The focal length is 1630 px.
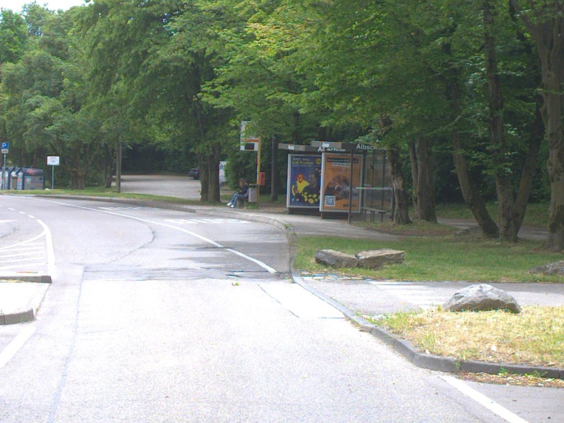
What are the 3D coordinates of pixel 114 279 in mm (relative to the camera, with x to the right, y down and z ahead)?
(-2415, 970, 23447)

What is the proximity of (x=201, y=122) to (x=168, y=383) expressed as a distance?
2432 inches

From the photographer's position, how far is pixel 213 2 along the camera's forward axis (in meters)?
58.2

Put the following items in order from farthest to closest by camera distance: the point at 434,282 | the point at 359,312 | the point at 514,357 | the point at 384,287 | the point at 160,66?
the point at 160,66 > the point at 434,282 > the point at 384,287 > the point at 359,312 > the point at 514,357

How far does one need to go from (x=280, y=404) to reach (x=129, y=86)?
6803cm

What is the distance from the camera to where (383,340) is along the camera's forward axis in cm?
1537

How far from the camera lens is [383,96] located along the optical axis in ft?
117

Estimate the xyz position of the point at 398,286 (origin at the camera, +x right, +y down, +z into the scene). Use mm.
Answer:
(1542, 990, 21616)

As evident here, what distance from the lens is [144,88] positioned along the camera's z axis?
238ft

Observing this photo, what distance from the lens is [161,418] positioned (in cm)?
1031

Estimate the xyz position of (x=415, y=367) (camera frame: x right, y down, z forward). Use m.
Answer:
(1.09, 1.27, 13.34)

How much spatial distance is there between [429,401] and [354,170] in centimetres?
4071

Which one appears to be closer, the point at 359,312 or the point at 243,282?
the point at 359,312

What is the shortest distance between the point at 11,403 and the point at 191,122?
6546 centimetres

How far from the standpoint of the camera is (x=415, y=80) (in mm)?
36116

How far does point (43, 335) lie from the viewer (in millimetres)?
15509

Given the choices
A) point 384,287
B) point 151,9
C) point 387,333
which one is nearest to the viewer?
point 387,333

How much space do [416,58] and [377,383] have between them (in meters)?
20.9

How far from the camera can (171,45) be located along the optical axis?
69.4 m

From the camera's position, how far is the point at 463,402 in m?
11.4

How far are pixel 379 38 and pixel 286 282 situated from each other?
13766mm

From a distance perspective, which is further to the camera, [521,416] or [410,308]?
[410,308]
